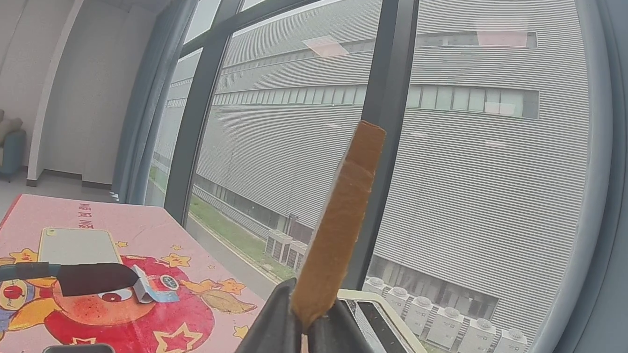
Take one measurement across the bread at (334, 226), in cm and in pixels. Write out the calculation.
Real size ~ 1.3 cm
Opposite edges: (319, 221), (358, 235)
Size in pixels = sqrt((358 - 319)**2 + (235 - 221)**2) = 41 px
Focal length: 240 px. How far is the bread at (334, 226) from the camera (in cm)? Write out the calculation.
Depth = focal length * real size / size in pixels = 240 * 1.3 / 41 = 7.6 cm
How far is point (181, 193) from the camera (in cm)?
169.3
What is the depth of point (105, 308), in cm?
31.4
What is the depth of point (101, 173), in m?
3.031
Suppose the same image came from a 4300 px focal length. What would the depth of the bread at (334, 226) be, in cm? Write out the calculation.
Depth = focal length * real size / size in pixels = 4300 * 1.3 / 41 = 136.3 cm
